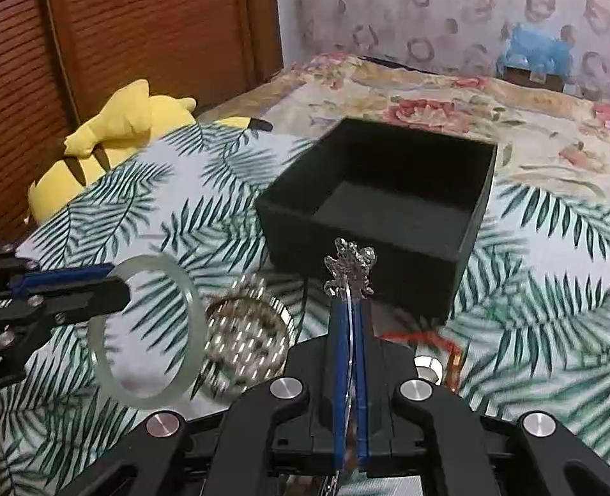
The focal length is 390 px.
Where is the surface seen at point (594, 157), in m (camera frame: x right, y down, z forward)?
(0.752, -0.225, 0.807)

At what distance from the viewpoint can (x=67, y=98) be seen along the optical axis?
32.46 inches

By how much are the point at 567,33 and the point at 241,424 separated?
6.900 ft

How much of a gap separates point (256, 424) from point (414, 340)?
0.533 feet

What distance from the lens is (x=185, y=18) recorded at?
101.9 centimetres

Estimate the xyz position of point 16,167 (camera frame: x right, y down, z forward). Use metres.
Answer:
(-0.715, -0.174, 0.759)

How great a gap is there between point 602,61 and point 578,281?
6.210 feet

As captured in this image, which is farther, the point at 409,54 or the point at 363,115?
the point at 409,54

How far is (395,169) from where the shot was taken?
306 millimetres

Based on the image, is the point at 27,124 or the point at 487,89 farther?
the point at 487,89

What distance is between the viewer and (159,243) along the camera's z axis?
1.028 feet

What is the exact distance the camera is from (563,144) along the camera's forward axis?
0.871 meters

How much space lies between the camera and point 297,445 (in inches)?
2.81

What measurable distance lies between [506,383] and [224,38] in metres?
1.331

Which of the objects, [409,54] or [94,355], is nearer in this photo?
[94,355]

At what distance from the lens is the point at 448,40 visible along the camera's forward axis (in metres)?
1.741

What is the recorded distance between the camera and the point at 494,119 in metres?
1.003
